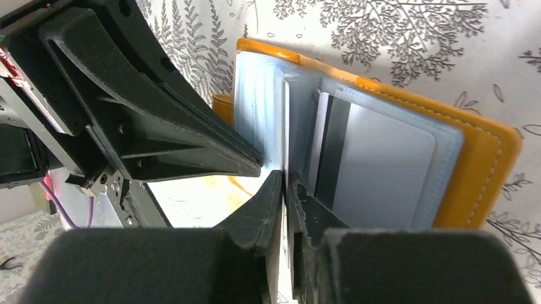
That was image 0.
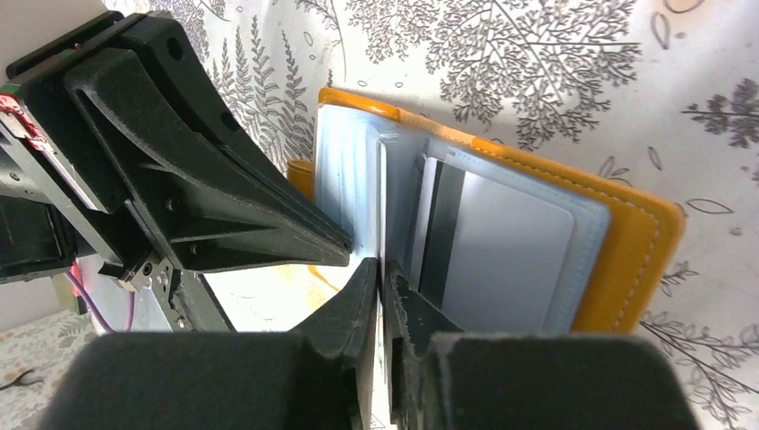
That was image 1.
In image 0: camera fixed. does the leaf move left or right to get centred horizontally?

left

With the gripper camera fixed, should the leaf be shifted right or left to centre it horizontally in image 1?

left

